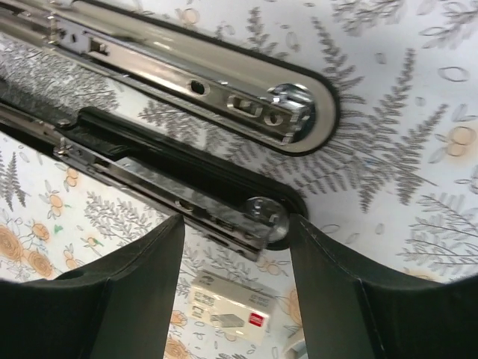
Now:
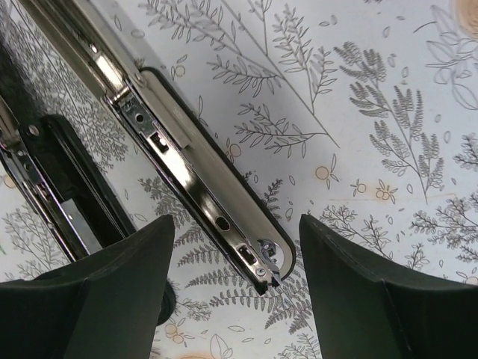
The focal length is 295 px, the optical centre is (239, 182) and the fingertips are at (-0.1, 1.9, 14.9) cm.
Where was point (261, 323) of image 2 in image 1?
[354, 207]
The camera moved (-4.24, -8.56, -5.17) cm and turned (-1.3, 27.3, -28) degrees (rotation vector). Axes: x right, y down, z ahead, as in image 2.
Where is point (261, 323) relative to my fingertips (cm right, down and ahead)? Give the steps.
Same point in image 1: (354, 207)
Lens distortion: small
Without the rotation = (354, 207) rotated by (1.3, -27.3, 28) degrees = (191, 214)
Shift in y = 214 - 323 = -109 px
Pixels from centre = 214 - 182 = 32 px
Depth = (focal length * move down - pixels from centre * move ahead) / shift = (295 * (-8.56) - 32 * (-5.17)) / (-109) = (-2525.2 - (-165.44)) / (-109) = -2359.76 / (-109) = 21.6 cm
Right of the camera = (x - centre x) * depth / focal length = (261 - 239) * 21.6 / 295 = 1.6 cm
Down from the camera = (y - centre y) * depth / focal length = (323 - 182) * 21.6 / 295 = 10.3 cm
Offset = (right, down, depth) - fingertips = (1.6, 10.3, 21.6) - (-0.1, 1.9, 14.9) = (1.7, 8.4, 6.7) cm
Is that point where the fingertips would close? no
